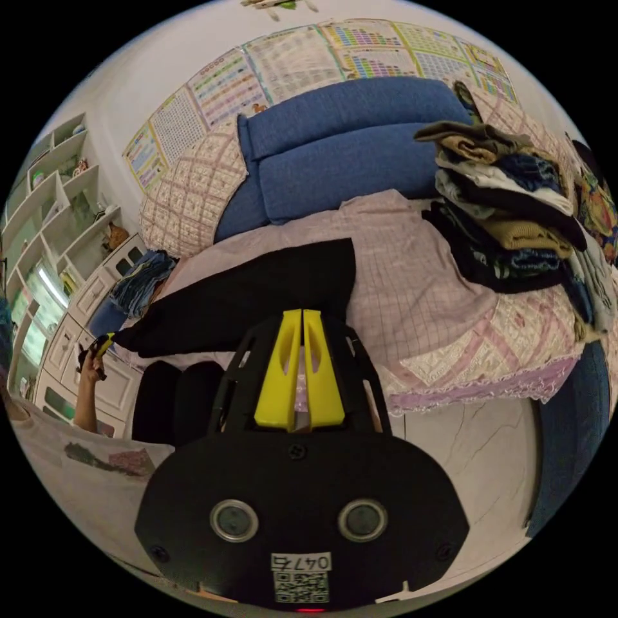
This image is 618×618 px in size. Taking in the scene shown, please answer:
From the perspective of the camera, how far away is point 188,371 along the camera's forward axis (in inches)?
20.39

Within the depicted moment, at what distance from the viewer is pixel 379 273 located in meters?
0.566

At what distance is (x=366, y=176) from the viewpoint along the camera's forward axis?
30.60 inches

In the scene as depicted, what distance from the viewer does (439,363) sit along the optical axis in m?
0.391

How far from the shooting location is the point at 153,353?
2.334 ft

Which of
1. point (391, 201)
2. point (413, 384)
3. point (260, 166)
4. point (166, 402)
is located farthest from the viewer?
point (260, 166)

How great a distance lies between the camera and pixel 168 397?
53.0 cm

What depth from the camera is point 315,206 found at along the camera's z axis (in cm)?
95.3

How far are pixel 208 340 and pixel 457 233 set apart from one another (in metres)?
1.011

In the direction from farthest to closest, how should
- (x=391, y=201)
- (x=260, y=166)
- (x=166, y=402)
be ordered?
(x=260, y=166), (x=391, y=201), (x=166, y=402)

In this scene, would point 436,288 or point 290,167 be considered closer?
point 436,288

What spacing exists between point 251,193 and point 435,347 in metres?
1.293

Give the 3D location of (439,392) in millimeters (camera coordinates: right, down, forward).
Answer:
(363, 218, 413)

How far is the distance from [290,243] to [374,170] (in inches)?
24.12

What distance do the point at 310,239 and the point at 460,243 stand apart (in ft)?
2.106

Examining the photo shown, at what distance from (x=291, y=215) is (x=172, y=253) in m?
1.183

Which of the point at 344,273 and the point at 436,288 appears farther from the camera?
the point at 344,273

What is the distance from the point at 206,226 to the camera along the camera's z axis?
111.7 centimetres

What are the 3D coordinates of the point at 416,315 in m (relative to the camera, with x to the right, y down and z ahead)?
(0.264, -0.002, 0.413)

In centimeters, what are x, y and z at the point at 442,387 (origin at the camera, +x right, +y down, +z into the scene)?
(36.3, 20.0, 40.3)

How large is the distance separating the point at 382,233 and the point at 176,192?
1.545m

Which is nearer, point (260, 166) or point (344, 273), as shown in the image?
point (344, 273)
